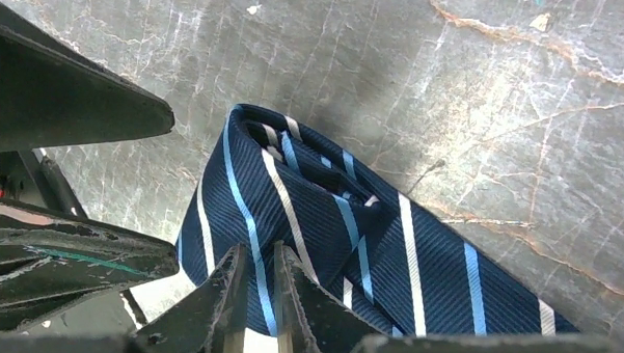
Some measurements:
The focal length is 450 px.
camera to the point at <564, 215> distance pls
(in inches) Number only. 5.1
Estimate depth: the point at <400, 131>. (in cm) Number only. 15.4
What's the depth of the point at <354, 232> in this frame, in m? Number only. 0.148
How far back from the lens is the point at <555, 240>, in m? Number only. 0.130
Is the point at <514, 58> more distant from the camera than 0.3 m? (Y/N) N
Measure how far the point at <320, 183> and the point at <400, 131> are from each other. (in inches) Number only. 1.2
